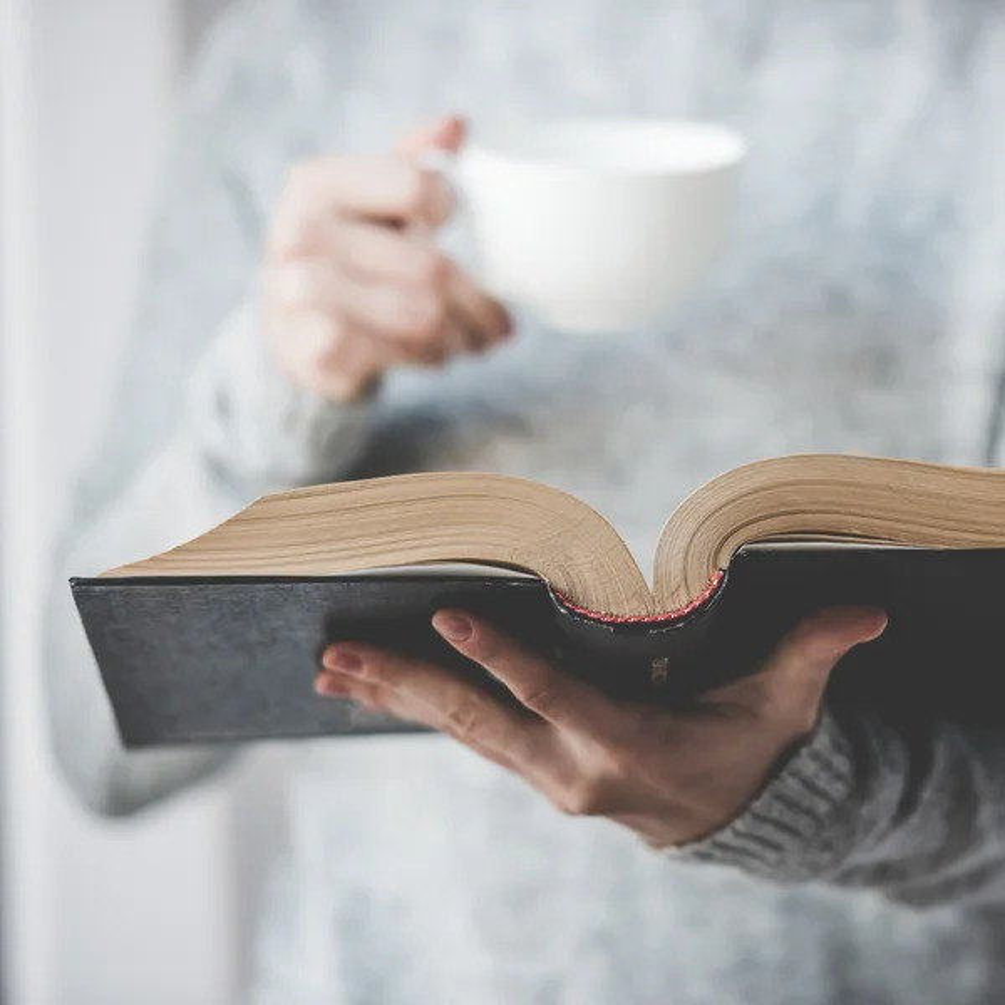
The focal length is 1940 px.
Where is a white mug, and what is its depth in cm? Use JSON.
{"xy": [598, 216], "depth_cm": 66.9}
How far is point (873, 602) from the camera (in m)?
0.535
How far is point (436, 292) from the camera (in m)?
0.739
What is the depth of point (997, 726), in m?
0.627
